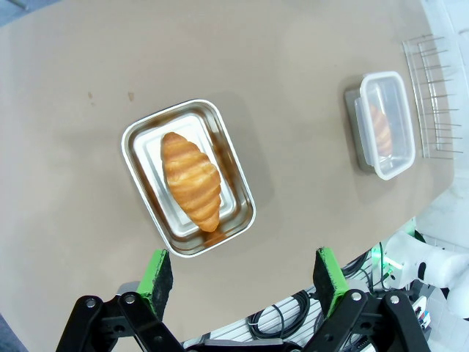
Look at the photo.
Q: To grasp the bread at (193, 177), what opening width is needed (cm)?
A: 6.5 centimeters.
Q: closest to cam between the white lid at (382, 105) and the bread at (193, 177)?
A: The bread.
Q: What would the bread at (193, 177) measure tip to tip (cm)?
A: 12.6 centimeters.
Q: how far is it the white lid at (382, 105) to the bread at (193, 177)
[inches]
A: 16.3 inches.
